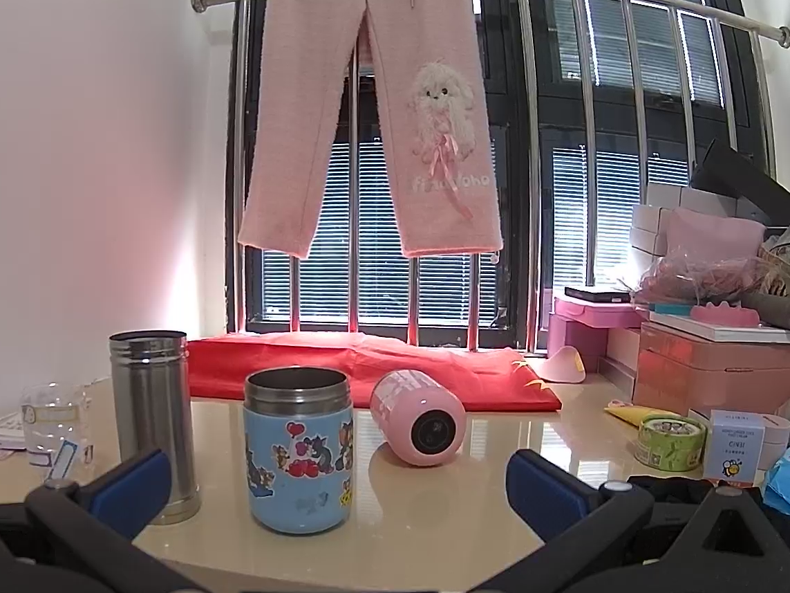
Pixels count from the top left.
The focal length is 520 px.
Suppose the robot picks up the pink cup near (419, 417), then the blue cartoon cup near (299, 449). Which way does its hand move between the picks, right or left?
Left.

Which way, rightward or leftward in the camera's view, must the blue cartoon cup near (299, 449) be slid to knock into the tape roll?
Rightward.

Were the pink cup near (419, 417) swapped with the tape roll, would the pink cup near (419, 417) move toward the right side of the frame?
Yes.

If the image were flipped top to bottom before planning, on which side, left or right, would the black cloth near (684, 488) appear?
Right.

